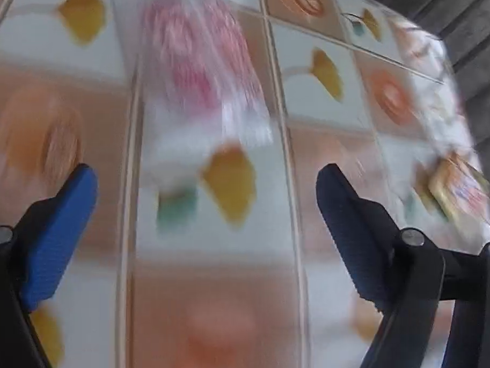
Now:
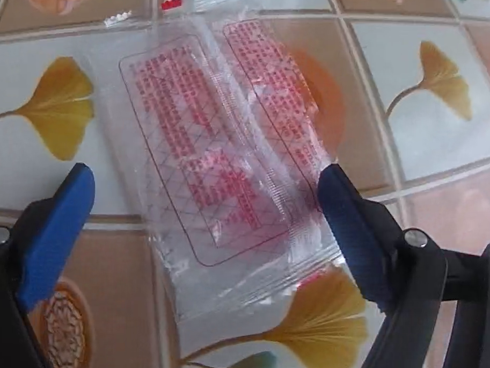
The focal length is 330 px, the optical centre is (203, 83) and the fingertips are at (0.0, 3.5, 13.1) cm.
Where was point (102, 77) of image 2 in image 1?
[117, 4]
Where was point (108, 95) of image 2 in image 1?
[120, 15]
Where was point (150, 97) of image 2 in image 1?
[150, 23]
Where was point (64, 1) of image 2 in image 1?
out of view
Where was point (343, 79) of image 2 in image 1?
[260, 49]
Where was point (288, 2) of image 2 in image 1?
[234, 0]
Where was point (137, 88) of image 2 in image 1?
[142, 16]
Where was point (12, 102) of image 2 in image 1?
[48, 3]
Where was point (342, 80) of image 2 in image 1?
[260, 49]
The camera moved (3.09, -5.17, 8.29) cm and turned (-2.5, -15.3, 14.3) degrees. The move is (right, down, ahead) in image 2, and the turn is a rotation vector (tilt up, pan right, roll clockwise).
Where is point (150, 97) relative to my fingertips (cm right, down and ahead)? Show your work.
Same point in image 1: (150, 23)
Lens distortion: small
With the camera's turn undone = (150, 23) rotated by (2.5, 15.3, -14.3) degrees = (223, 13)
Parallax in y = 13 - 97 = -84 px
Pixels from centre = 13 - 83 = -70 px
Depth = (focal length * move down - pixels from centre * move ahead) / parallax = (330 * (-5.17) - (-70) * 8.29) / (-84) = (-1706.1 - (-580.3)) / (-84) = -1125.8 / (-84) = 13.4 cm
Right of the camera = (x - centre x) * depth / focal length = (150 - 203) * 13.4 / 330 = -2.2 cm
Down from the camera = (y - centre y) * depth / focal length = (97 - 83) * 13.4 / 330 = 0.6 cm
From the fingertips = (right, down, depth) - fingertips = (-2.2, 0.6, 13.4) - (0.0, 3.5, 13.1) = (-2.2, -2.9, 0.3) cm
If I closed now, would that point be between the fingertips? no
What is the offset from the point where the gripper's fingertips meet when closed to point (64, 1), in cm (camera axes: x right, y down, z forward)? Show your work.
Same point in image 1: out of view, so can't triangulate
Estimated depth: about 17.2 cm
Right of the camera: about -7.9 cm
Down from the camera: about -4.6 cm
From the fingertips = (right, down, depth) - fingertips = (-7.9, -4.6, 17.2) - (0.0, 3.5, 13.1) = (-7.9, -8.1, 4.1) cm
If I closed now, would that point be between the fingertips? no
